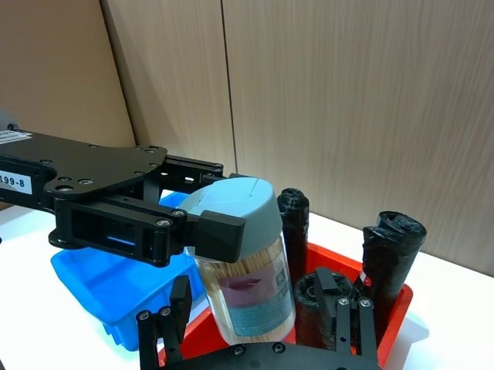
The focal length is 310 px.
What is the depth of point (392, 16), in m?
0.38
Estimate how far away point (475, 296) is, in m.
0.41
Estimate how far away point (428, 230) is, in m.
0.47
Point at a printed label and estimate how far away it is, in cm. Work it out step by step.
Position in the image: (258, 297)
Edges: (227, 306), (289, 288)
Apparent span = √((289 − 227)² + (306 − 288)²) = 65 px
True span ≈ 3.3 cm
Distance = focal length × true span / apparent span = 310 × 3.3 / 65 = 15.7 cm
